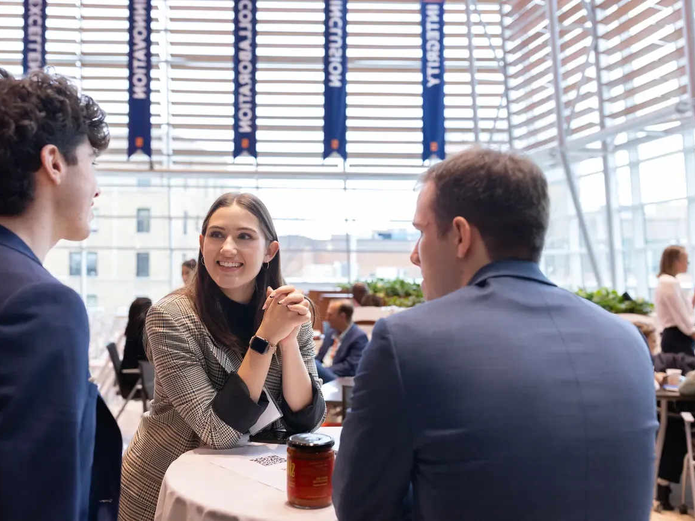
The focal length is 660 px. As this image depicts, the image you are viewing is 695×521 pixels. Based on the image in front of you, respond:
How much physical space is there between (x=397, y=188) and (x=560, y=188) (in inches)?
151

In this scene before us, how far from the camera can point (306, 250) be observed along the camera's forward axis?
15.6 m

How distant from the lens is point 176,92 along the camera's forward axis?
1455 cm

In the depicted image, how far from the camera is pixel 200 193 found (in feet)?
53.0

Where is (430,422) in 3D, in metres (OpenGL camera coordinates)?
(0.14, -0.28, -1.13)

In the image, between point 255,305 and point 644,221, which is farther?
point 644,221

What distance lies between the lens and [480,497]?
1.11 m

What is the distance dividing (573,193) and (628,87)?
211 cm

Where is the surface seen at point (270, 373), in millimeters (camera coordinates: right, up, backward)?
(-255, -372, -2162)

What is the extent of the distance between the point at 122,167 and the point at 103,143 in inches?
549

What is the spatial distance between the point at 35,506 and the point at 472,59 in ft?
48.8

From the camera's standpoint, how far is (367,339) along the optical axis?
6.19 metres

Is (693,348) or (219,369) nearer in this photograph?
(219,369)

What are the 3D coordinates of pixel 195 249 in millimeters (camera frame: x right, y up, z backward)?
(-3778, 268, -16233)

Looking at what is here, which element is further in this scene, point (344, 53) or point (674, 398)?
point (344, 53)

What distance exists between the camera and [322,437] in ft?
5.55

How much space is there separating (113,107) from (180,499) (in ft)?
46.2

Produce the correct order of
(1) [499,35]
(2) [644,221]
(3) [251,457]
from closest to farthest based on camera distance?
(3) [251,457], (2) [644,221], (1) [499,35]

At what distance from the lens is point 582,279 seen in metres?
14.5

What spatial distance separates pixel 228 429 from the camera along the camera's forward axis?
6.54ft

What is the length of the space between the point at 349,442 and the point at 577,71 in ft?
42.1

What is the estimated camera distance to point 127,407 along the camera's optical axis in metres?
8.47

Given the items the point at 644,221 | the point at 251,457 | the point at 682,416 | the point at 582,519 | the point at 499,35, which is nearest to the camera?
the point at 582,519
